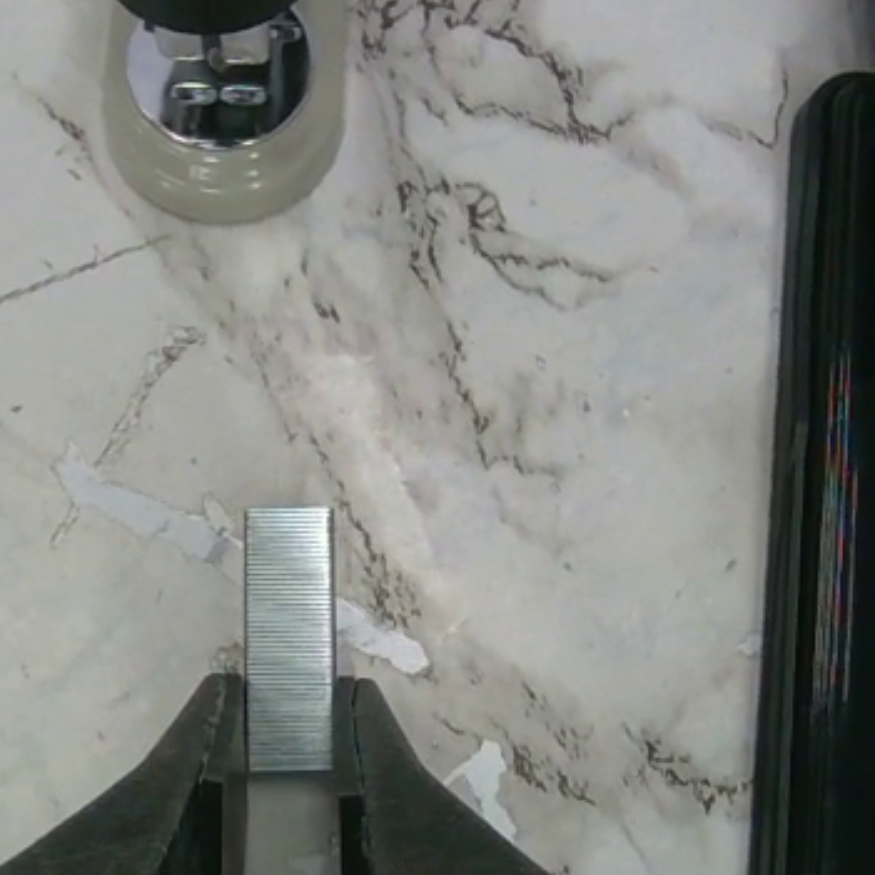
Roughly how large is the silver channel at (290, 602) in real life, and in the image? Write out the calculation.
True size: about 3.8 cm
Opposite edges: (290, 509), (290, 771)
Size in the image = 771 - 509 = 262 px
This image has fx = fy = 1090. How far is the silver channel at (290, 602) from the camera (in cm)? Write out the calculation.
Distance = focal length * true size / size in the image = 1090 * 3.8 / 262 = 15.8 cm
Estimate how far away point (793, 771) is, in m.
0.147
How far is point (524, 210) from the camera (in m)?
0.168
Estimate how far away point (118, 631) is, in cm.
15.6
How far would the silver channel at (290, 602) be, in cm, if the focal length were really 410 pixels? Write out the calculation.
Distance = focal length * true size / size in the image = 410 * 3.8 / 262 = 5.9 cm
